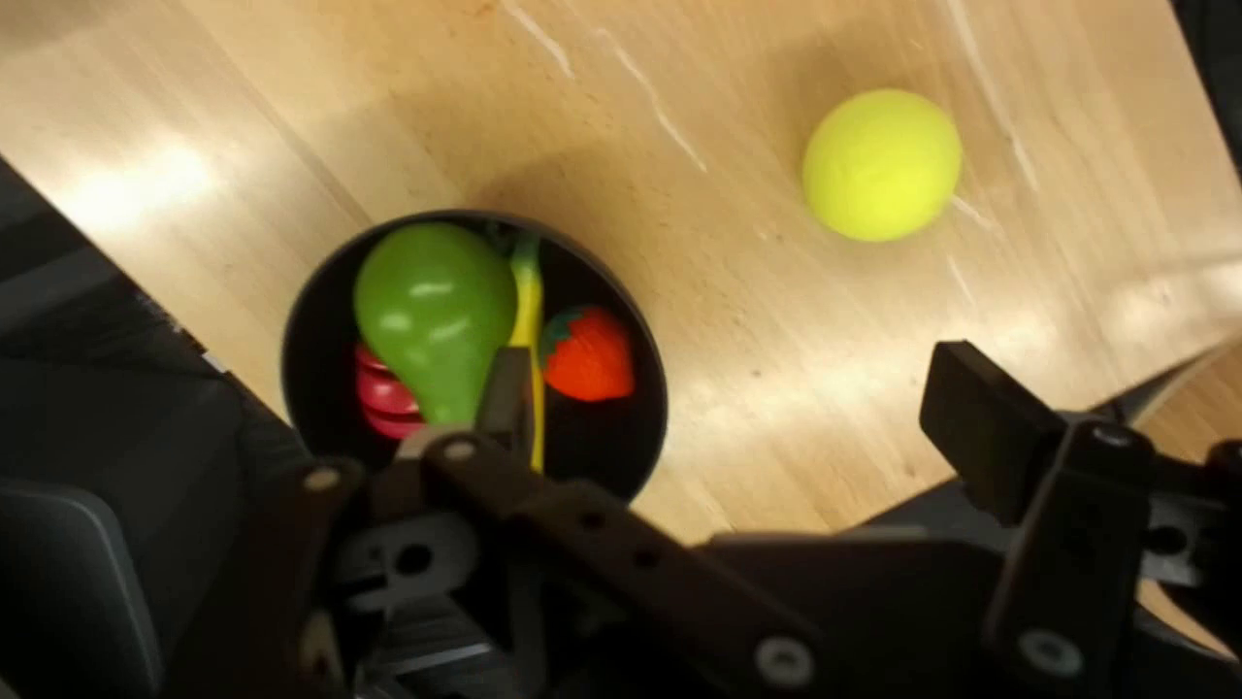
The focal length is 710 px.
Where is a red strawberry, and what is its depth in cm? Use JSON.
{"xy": [591, 353], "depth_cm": 32.2}
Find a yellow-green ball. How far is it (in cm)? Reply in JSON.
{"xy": [881, 166], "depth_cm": 27.0}
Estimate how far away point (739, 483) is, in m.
0.405
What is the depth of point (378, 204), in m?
0.345
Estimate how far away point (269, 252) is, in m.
0.359
